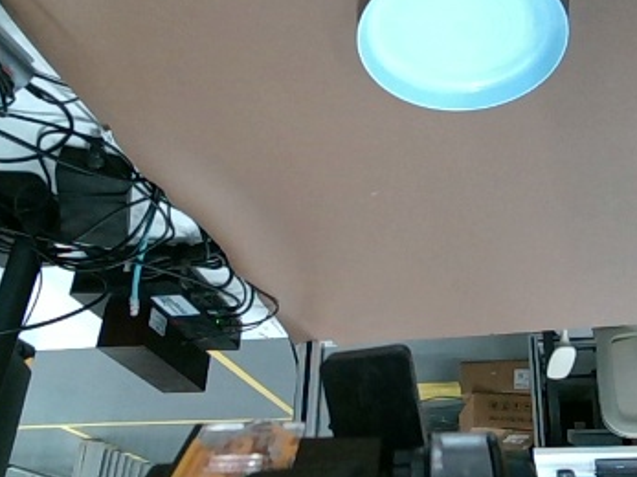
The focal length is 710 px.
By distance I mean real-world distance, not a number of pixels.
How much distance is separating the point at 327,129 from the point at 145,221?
0.313 m

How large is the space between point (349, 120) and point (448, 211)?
222mm

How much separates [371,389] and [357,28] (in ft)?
1.629

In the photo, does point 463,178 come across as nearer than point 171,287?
Yes

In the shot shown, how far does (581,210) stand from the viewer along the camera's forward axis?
886mm

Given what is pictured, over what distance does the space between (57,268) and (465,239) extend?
0.616 metres

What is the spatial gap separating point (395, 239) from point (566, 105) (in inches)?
13.56

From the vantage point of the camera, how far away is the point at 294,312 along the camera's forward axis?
1243mm

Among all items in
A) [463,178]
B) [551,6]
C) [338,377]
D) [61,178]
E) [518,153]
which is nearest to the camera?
[338,377]

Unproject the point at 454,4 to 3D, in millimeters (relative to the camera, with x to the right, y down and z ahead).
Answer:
(119, -205, 609)

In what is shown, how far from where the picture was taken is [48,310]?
126.5cm

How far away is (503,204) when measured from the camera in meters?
0.888

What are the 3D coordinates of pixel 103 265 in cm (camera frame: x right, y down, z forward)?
(-29.8, 3.7, 103.1)

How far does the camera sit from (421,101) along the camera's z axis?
0.705 m

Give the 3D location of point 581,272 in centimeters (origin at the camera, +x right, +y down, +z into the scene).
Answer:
(39.5, 5.1, 103.5)

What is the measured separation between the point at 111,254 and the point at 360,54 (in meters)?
0.535

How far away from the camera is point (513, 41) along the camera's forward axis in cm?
63.9

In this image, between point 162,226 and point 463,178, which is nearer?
point 463,178

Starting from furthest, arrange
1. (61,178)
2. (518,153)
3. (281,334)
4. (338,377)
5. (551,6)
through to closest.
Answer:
1. (281,334)
2. (61,178)
3. (518,153)
4. (551,6)
5. (338,377)

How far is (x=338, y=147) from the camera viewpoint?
0.815 metres

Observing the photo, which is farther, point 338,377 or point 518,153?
point 518,153

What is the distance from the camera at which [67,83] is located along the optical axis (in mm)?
755

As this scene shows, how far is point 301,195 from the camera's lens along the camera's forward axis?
2.983 ft
